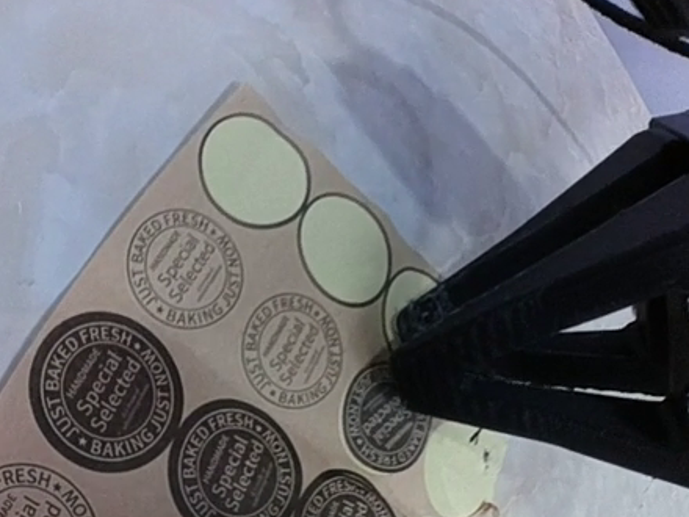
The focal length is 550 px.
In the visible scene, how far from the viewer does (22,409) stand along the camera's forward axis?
77 millimetres

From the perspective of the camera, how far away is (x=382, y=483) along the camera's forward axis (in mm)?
114

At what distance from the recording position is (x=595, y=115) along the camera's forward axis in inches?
10.73

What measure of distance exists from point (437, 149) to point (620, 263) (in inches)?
3.52

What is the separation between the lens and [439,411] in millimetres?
118

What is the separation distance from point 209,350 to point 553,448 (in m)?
0.117

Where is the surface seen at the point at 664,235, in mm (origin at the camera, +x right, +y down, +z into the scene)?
(52, -4, 80)

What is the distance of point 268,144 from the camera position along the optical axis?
12.5 cm

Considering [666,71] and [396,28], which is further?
[666,71]

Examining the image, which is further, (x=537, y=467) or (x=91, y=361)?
(x=537, y=467)

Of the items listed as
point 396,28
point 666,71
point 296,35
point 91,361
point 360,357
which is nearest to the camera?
point 91,361

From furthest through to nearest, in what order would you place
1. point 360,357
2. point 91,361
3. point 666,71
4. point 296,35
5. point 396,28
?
point 666,71
point 396,28
point 296,35
point 360,357
point 91,361

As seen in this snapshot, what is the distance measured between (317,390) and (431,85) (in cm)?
11.2

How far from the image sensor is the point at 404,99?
0.539ft

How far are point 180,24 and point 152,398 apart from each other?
8.6 centimetres

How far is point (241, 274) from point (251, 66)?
0.180 feet

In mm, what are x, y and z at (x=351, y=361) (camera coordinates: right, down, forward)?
(2, 22, 120)

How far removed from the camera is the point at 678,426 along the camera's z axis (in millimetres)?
94

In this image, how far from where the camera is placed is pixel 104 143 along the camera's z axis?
0.100 metres

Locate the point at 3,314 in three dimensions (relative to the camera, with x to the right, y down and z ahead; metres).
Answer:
(-0.057, 0.008, 0.080)

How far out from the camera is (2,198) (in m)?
0.085

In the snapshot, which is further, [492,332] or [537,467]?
[537,467]

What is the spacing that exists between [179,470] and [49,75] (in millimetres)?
80
